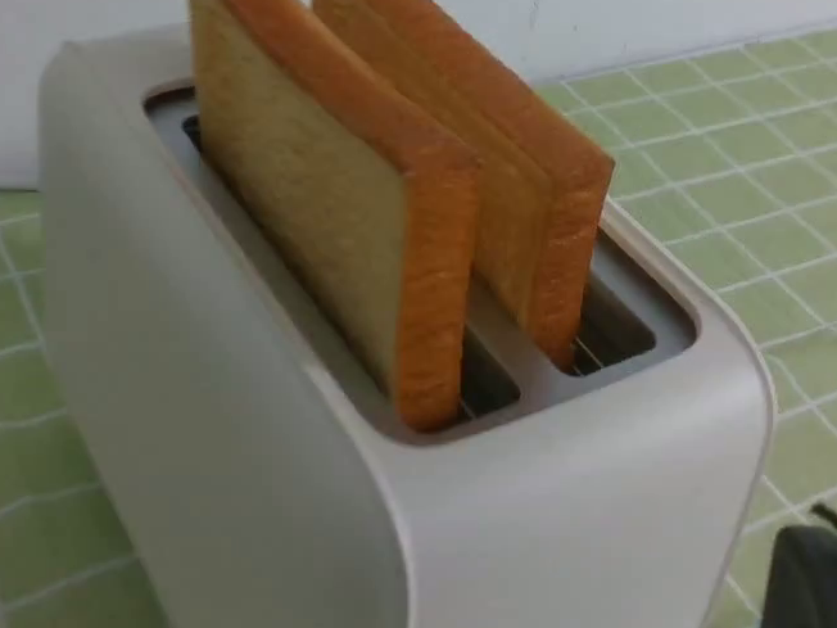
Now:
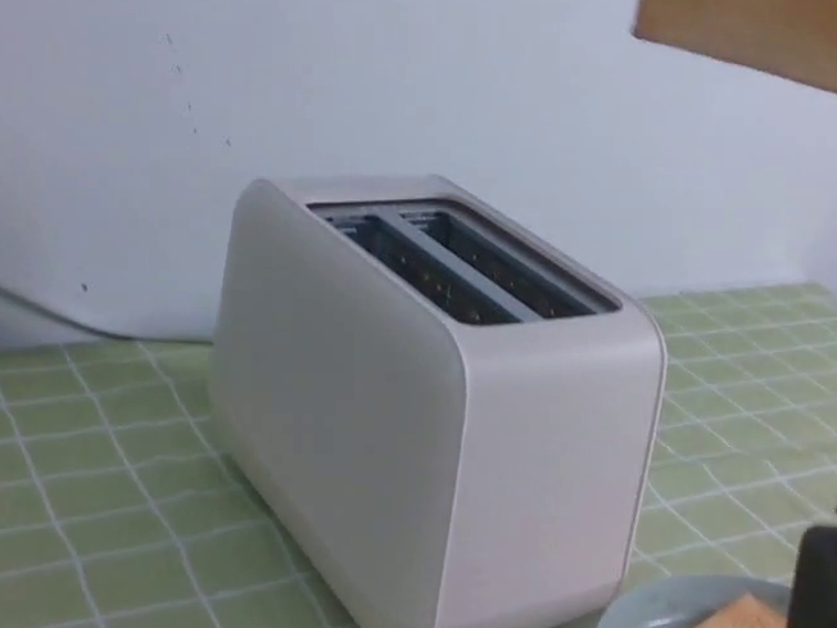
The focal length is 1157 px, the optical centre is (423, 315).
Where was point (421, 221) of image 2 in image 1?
hidden
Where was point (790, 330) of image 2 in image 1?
out of view
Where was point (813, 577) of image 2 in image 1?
on the gripper
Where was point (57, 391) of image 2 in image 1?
out of view
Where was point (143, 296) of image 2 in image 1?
out of view
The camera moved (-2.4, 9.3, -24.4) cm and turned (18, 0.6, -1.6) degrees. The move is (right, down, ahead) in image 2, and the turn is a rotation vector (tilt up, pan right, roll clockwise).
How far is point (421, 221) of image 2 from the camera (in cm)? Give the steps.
Same point in image 1: hidden, so can't triangulate
Depth: about 61.5 cm
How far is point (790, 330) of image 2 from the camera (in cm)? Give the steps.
Same point in image 1: out of view, so can't triangulate
Depth: about 99.2 cm
